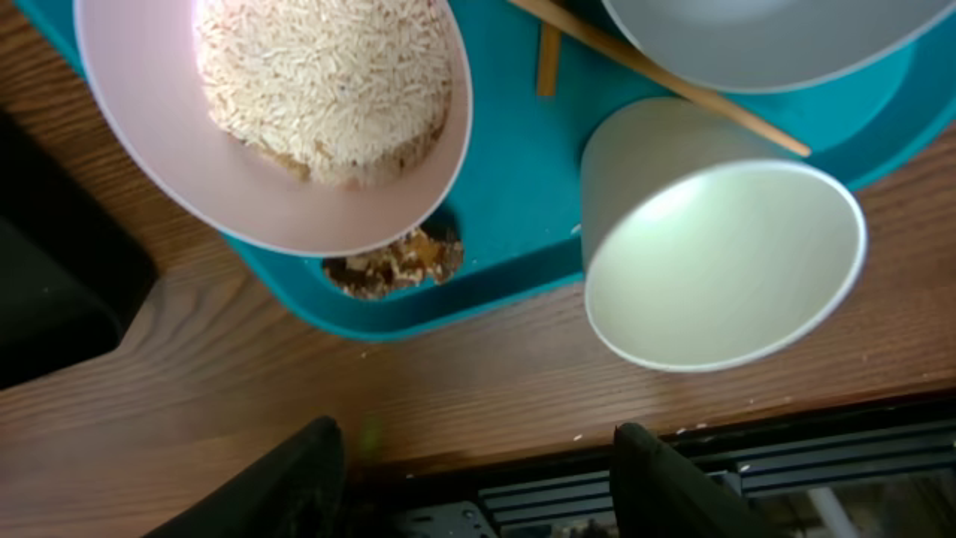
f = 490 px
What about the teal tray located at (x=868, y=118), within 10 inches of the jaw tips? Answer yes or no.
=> yes
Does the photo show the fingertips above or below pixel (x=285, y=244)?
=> below
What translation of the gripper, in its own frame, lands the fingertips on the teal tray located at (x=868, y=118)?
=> 6.2 inches right, 1.6 inches up, 5.1 inches forward
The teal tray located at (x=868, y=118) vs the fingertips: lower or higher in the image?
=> higher
